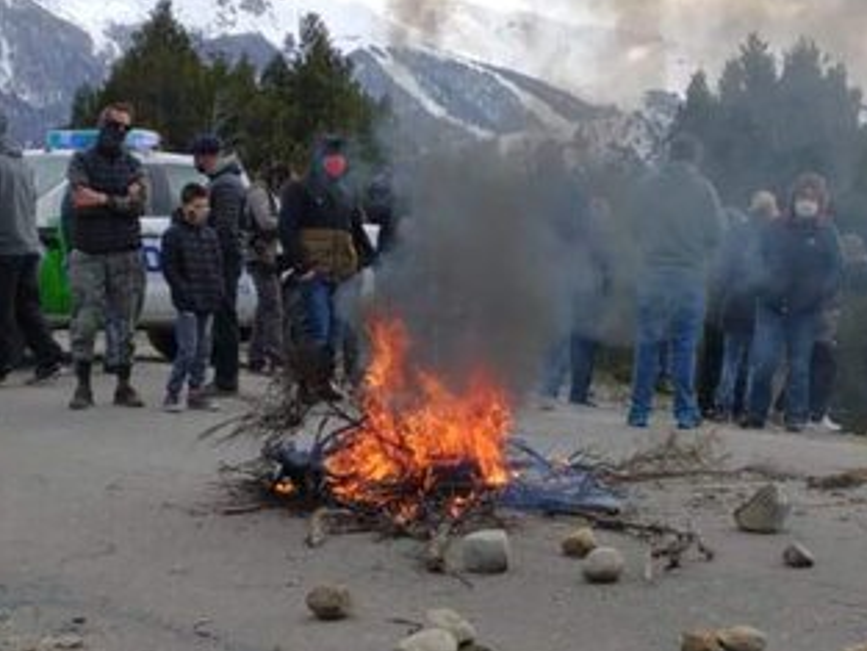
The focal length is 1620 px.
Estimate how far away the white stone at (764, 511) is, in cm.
659.4
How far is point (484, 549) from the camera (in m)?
5.867
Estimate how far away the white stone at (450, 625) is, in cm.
501.2
